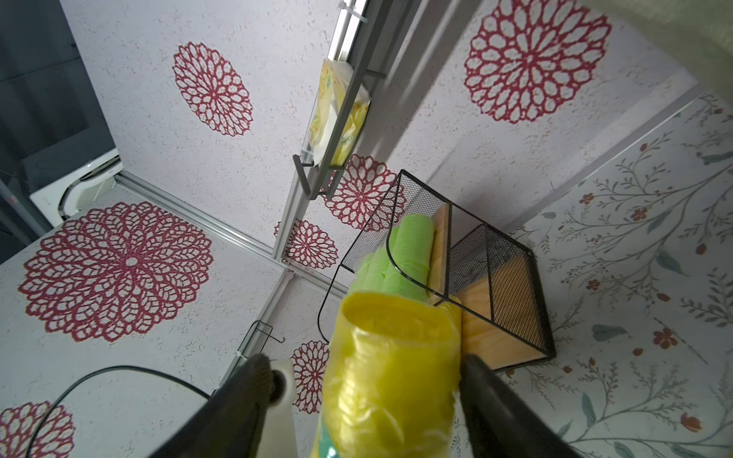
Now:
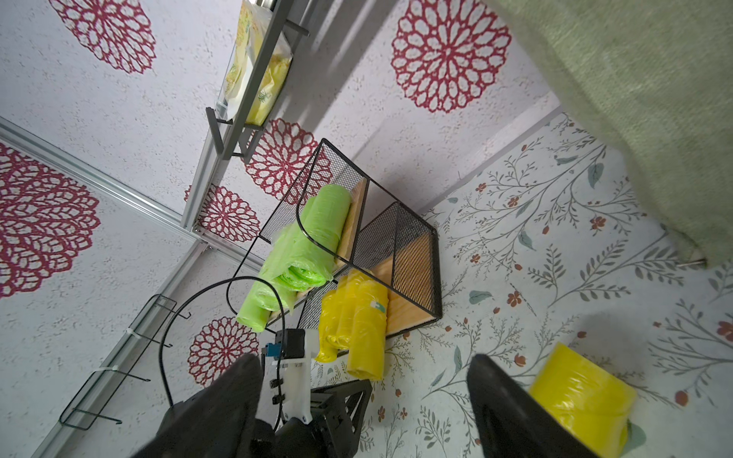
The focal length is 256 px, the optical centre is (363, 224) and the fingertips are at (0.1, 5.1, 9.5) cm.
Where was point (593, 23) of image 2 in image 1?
out of view
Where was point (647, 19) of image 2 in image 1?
out of view
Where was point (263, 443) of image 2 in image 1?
out of view
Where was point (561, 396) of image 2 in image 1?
out of view
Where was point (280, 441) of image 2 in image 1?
out of view
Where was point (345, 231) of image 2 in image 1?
[433, 262]
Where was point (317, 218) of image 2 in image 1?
[404, 250]
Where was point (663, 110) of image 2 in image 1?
out of view
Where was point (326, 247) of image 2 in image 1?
[418, 281]
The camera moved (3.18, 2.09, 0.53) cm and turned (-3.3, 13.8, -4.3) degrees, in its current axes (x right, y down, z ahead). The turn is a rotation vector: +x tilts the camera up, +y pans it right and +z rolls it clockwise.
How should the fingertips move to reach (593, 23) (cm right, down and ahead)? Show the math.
Same point in image 1: out of view, so can't triangulate
Depth ≈ 13.2 cm
Right of the camera ≈ 11.9 cm
Down from the camera ≈ -9.7 cm
From the fingertips = (right, down, depth) − fingertips = (11.9, -9.7, 13.2) − (0.1, 5.1, 9.5) = (11.8, -14.8, 3.7) cm
Between the fingers? no
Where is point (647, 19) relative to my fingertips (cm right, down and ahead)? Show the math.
Same point in image 1: out of view, so can't triangulate
Depth ≈ 12.3 cm
Right of the camera ≈ 13.7 cm
Down from the camera ≈ -9.2 cm
From the fingertips = (right, down, depth) − fingertips = (13.7, -9.2, 12.3) − (0.1, 5.1, 9.5) = (13.6, -14.3, 2.8) cm
Between the fingers? no
